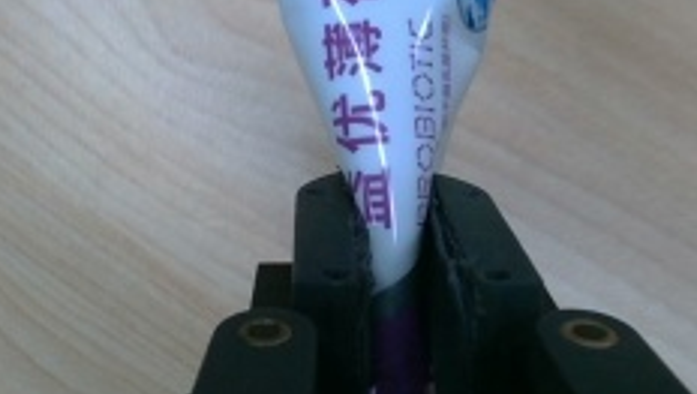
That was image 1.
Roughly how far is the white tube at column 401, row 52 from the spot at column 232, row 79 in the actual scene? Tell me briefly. It comes to 0.104 m.
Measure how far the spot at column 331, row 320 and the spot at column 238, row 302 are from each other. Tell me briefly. 0.094 m
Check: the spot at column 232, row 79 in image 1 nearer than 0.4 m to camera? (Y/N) Y.
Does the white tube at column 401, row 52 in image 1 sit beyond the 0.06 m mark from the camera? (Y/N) Y.
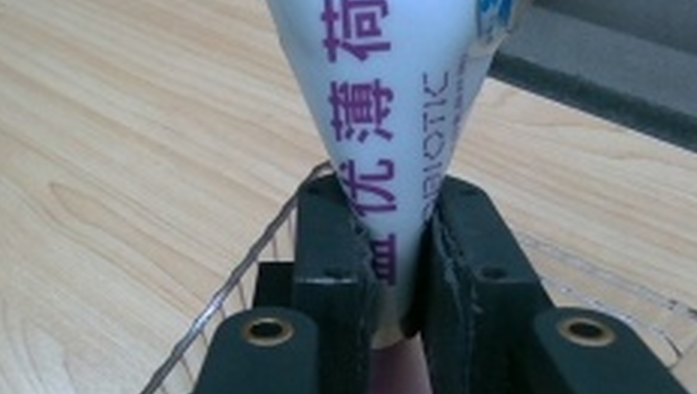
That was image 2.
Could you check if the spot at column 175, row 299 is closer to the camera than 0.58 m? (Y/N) Y.
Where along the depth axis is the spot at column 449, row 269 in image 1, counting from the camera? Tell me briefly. 0.083 m from the camera.
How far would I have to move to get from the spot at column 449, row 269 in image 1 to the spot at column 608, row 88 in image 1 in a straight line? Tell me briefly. About 0.117 m, straight-line.
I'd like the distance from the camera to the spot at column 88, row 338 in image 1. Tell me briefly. About 0.164 m.
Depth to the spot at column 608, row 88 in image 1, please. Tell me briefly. The spot at column 608, row 88 in image 1 sits about 0.178 m away.
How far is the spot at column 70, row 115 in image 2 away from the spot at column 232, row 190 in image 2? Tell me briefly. 0.102 m
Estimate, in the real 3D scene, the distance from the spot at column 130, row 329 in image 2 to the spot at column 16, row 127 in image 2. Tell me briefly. Estimated: 0.139 m.
